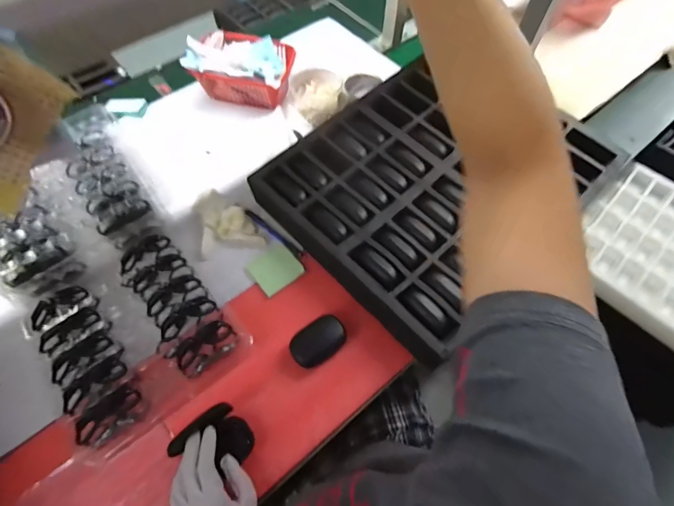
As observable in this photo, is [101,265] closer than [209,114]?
Yes

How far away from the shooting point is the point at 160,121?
791 millimetres

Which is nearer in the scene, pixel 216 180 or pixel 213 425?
pixel 213 425

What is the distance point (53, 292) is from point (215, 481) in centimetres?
38.8

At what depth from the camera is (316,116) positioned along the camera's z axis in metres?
0.774

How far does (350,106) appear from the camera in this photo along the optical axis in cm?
70.9

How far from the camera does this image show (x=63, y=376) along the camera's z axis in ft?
1.659

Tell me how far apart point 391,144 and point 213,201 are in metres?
0.350

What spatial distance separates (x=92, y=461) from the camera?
0.470 m

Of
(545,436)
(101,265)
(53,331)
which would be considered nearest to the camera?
(545,436)

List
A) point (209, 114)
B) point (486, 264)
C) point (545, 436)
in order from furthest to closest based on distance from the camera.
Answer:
point (209, 114) > point (486, 264) > point (545, 436)

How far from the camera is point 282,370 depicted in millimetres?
553

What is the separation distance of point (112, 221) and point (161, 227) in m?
0.079

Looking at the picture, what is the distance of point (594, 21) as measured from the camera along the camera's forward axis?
0.927 m

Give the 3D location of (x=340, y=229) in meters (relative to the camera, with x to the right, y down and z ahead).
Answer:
(0.005, -0.039, 0.589)

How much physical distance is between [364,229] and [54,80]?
1.342 feet

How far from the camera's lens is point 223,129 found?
803mm

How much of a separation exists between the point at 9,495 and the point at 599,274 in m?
1.146

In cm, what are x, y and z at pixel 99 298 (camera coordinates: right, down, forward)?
(-38.1, 7.3, 57.4)

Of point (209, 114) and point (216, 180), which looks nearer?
point (216, 180)

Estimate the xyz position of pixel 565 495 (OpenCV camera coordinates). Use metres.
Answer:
(0.096, 0.102, 0.151)

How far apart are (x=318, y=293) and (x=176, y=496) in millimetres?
325

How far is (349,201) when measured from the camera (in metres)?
0.604
